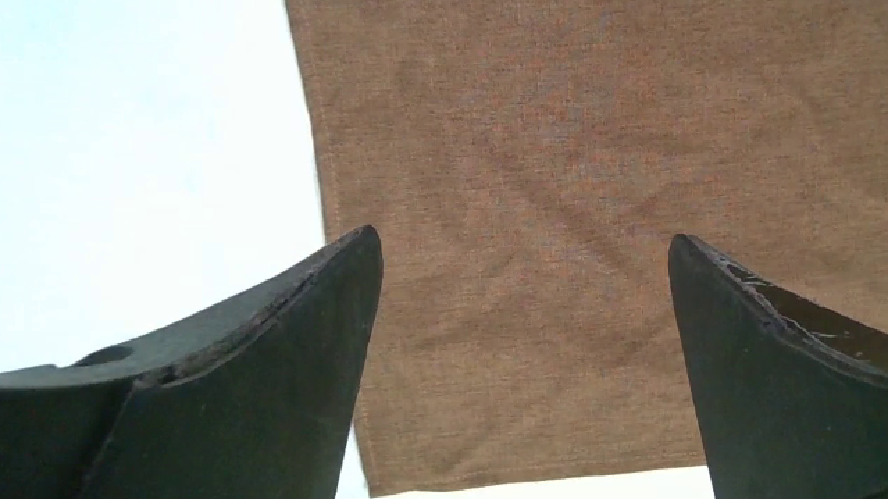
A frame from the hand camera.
Q: In this wrist-cam shot, is the cloth at 755,46 right of the fingers? (yes/no)
A: Yes.
Q: How far does the TCP still need to travel forward to reach the level of the cloth at 755,46? (Unit: inches) Answer in a sentence.
A: Ignoring sideways offset, the cloth at 755,46 is ahead of the fingertips along the gripper's axis by 7.0 inches.
